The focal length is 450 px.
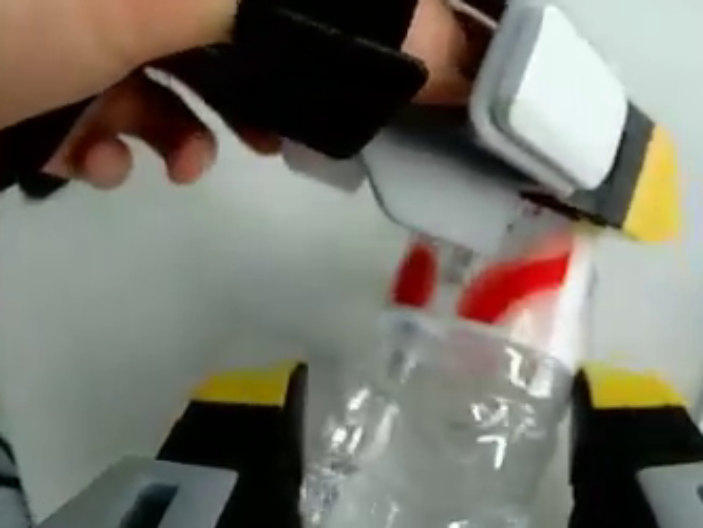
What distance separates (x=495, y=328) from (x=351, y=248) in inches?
4.30

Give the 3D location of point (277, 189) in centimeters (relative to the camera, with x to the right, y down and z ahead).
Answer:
(-3.9, -3.8, 22.8)

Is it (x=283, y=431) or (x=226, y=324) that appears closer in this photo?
(x=283, y=431)

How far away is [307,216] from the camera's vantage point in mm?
212

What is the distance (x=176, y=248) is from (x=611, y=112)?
20.4 cm

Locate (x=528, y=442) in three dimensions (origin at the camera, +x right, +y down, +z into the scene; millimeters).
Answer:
(38, 43, 92)

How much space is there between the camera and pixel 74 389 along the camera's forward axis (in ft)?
0.559

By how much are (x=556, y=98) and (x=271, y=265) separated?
0.524 ft

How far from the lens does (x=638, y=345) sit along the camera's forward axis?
0.134m

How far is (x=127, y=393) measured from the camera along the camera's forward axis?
0.166m

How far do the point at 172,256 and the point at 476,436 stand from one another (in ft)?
0.565

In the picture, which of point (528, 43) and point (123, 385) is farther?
point (123, 385)

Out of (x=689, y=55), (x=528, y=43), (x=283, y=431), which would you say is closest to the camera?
(x=528, y=43)

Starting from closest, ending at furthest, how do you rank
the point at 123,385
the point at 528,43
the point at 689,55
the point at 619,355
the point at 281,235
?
the point at 528,43 → the point at 619,355 → the point at 123,385 → the point at 281,235 → the point at 689,55

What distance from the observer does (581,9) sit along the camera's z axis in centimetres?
31.6

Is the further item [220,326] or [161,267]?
[161,267]

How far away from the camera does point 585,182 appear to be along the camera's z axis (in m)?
0.061

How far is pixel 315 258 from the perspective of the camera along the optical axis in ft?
0.636

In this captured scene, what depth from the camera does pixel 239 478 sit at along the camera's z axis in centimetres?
6.9

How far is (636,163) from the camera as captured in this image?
7.1 cm

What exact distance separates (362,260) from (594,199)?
0.405ft

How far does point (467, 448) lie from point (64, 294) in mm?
218

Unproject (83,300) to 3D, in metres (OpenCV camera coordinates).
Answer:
(-0.140, 0.026, 0.204)
